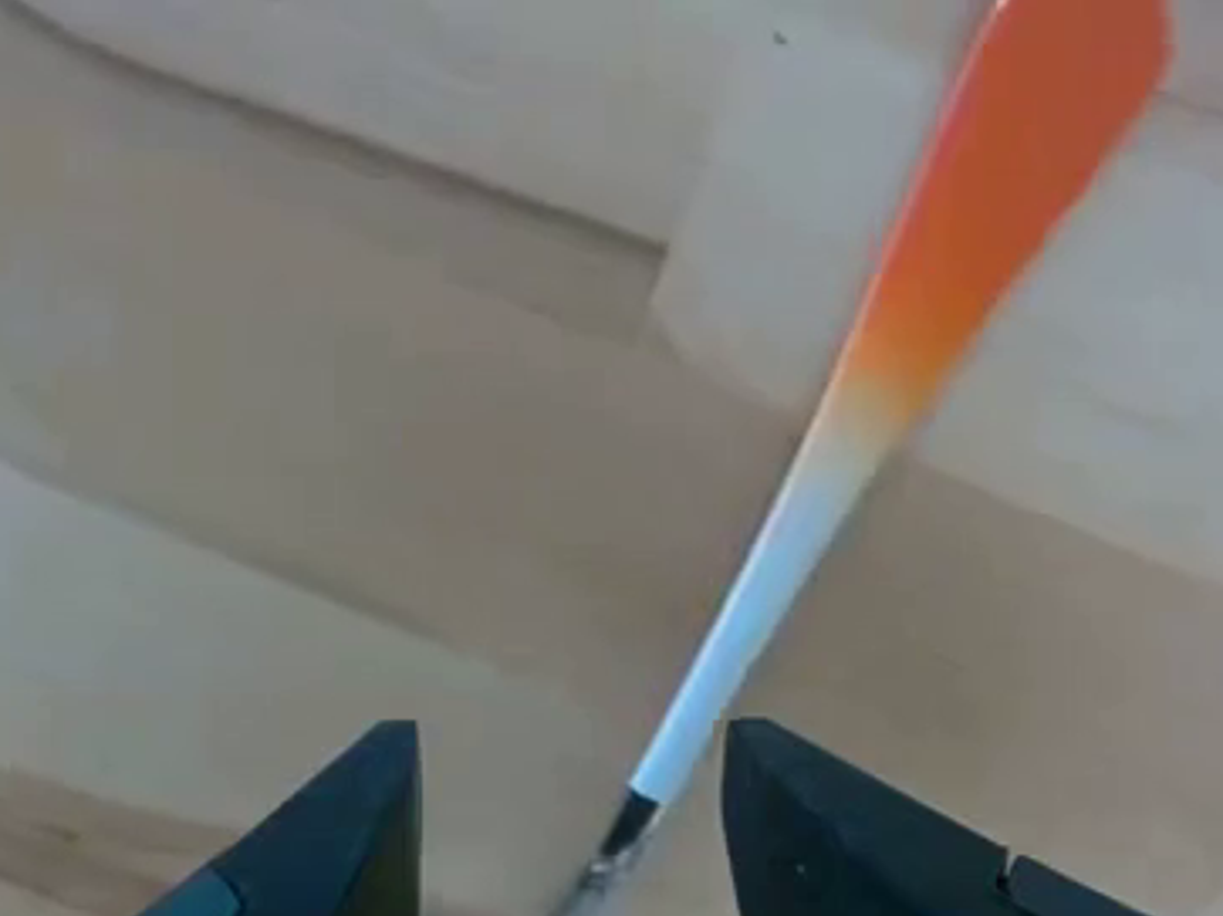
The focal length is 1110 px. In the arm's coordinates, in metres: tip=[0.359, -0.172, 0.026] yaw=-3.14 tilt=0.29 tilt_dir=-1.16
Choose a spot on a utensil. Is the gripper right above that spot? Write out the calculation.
Utensil: at (744, 627)
Going straight down, the gripper lands at: (600, 713)
Gap right in the image ~ 0.018 m
Gap up in the image ~ 0.011 m
Image right, in the arm's axes = (cos(yaw), sin(yaw)) = (cos(-3.14), sin(-3.14)) = (-1.000, -0.002)
Image up, in the arm's axes = (-sin(yaw), cos(yaw)) = (0.002, -1.000)
Move = gap right * image right + gap up * image up = 0.018 * (-1.000, -0.002) + 0.011 * (0.002, -1.000) = (-0.018, -0.011) m
Target = tip + move = (0.359, -0.172) + (-0.018, -0.011) = (0.341, -0.183) m
Distance to move = sqrt((-0.018)**2 + (-0.011)**2) = 0.021 m
Lined up (within 0.02 m)? 0.021 >= 0.02, so no
